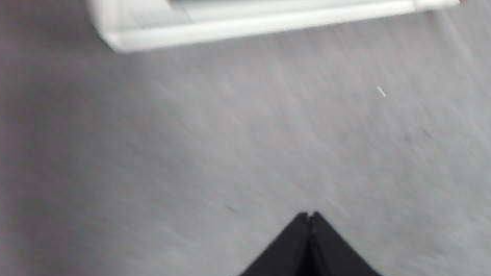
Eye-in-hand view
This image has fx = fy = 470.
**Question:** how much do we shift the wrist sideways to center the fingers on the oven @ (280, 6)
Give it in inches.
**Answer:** left by 1.0

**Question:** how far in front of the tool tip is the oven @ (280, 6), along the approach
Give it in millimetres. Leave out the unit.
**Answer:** 296

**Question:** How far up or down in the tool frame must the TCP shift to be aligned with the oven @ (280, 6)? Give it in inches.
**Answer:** up by 1.3

